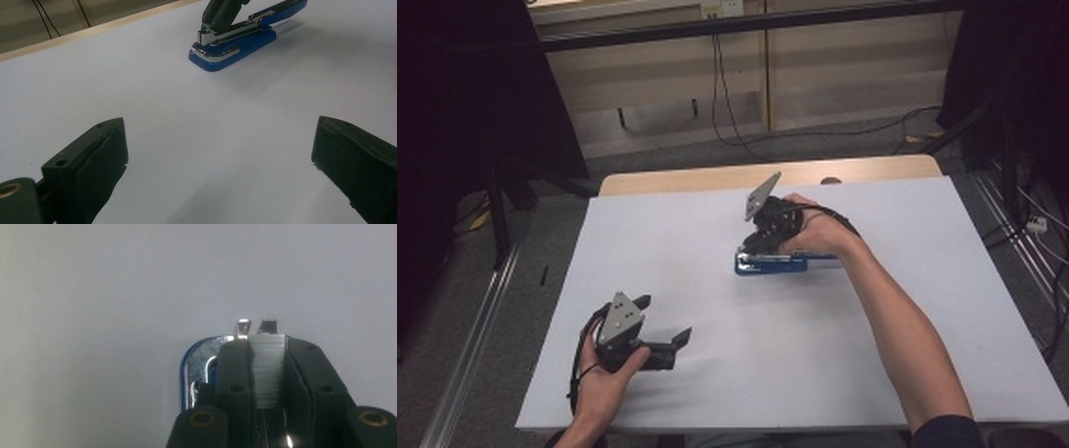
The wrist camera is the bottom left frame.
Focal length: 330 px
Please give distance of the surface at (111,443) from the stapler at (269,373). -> 8.0 centimetres
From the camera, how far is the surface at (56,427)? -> 14.2 centimetres
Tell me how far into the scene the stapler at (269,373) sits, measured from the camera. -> 9.3 centimetres
